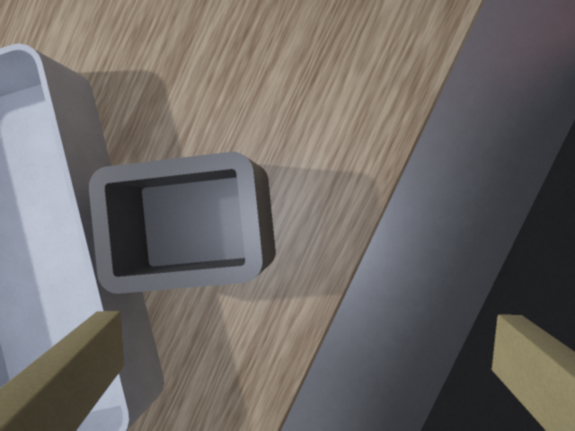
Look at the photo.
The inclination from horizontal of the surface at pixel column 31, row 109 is 0°.
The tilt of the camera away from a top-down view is 6°.
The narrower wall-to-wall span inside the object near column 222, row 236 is 46 millimetres.
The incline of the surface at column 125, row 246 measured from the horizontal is 90°.
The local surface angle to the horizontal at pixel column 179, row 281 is 0°.
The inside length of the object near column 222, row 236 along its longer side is 66 millimetres.
